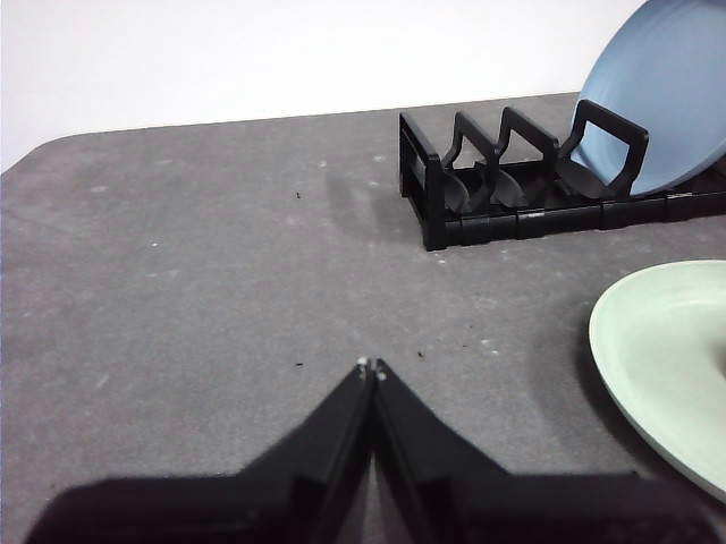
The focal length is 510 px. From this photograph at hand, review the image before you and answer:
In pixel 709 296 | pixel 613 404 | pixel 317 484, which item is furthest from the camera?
pixel 709 296

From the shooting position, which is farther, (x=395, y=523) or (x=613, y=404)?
(x=613, y=404)

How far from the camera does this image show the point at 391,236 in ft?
1.411

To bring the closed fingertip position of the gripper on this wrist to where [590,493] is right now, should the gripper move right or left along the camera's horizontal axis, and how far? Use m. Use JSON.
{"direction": "right", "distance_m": 0.023}

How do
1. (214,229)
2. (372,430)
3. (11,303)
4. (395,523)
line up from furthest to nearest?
1. (214,229)
2. (11,303)
3. (372,430)
4. (395,523)

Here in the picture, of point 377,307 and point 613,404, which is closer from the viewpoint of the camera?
point 613,404

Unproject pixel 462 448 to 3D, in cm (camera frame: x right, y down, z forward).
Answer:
(1.5, 2.9, 8.6)

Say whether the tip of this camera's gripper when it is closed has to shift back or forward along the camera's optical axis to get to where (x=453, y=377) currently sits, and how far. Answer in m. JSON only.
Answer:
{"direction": "forward", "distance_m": 0.156}

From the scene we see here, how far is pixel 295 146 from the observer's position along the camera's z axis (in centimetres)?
63.2

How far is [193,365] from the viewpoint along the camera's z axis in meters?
0.306

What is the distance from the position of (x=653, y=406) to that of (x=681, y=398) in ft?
0.056

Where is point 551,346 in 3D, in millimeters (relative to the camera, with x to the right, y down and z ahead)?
(107, 44, 308)

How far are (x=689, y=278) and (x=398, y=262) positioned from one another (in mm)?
192

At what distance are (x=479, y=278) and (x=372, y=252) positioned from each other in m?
0.088

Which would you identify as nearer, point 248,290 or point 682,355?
point 682,355

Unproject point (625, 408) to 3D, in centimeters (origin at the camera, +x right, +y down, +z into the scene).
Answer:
(11.4, 6.1, 23.3)

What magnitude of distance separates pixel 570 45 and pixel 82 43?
0.664 m

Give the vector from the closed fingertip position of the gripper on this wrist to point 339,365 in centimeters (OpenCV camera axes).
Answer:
(-1.9, 2.7, 16.8)

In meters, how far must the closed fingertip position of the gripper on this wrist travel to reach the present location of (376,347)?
0.181

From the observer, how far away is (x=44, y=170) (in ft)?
1.986

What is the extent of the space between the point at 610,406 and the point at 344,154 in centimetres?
42.3

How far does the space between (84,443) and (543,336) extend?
0.856ft

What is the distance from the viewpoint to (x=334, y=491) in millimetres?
78

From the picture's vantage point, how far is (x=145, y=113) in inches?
28.40

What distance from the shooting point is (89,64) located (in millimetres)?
680

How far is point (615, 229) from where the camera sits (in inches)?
16.69

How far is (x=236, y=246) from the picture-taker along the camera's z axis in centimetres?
42.8
